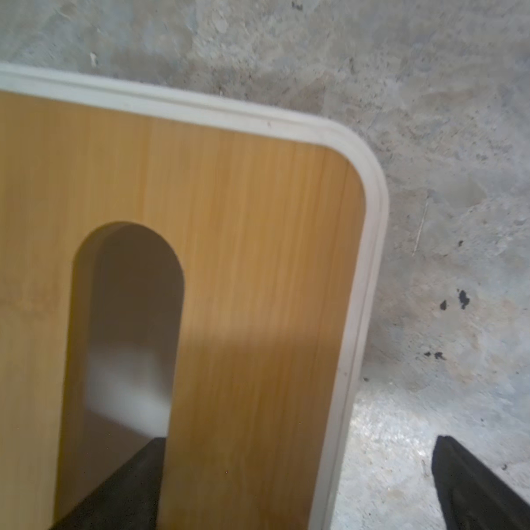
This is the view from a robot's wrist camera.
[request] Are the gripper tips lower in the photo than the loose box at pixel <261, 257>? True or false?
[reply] True
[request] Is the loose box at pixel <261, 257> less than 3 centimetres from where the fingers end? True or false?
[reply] False
